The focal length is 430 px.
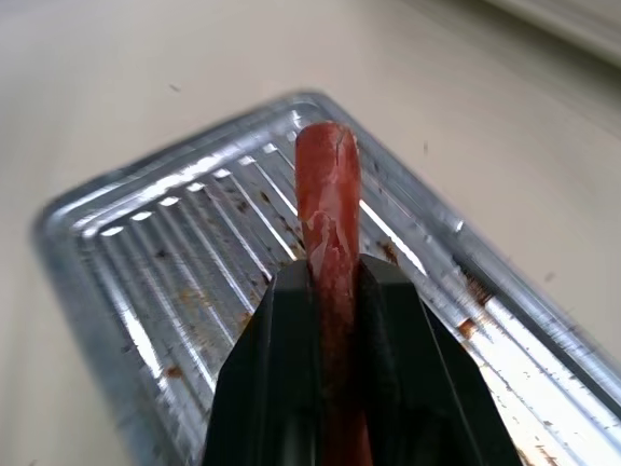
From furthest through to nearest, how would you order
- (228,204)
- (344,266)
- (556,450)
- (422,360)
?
(228,204), (556,450), (344,266), (422,360)

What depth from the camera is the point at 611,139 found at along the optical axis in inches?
8.75

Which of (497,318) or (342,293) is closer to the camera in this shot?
(342,293)

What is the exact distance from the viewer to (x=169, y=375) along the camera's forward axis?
0.14 meters

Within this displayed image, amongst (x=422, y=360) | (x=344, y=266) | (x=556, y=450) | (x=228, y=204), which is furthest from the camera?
(x=228, y=204)

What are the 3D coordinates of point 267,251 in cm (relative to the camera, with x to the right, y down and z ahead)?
(-1.7, 0.8, 17.4)

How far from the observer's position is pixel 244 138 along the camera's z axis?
0.670 feet

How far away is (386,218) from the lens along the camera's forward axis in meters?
0.19

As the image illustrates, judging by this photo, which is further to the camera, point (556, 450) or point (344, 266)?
point (556, 450)

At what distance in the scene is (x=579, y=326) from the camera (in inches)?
6.14

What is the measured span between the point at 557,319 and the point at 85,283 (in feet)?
0.59

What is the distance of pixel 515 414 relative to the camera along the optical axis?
141mm

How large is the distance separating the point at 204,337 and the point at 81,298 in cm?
5.2

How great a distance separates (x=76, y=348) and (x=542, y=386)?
0.17 meters

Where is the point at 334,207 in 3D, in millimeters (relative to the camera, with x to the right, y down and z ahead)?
(5, -5, 91)

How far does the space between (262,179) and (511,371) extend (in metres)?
0.13

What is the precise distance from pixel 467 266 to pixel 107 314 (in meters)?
0.14

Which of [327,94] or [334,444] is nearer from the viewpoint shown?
[334,444]

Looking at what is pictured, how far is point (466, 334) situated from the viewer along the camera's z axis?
0.514ft

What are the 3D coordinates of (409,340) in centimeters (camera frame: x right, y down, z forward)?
(1.5, 1.6, 6.4)

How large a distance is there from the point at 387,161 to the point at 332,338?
5.38 inches

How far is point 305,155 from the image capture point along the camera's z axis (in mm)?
102

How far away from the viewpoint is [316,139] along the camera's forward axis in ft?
0.34
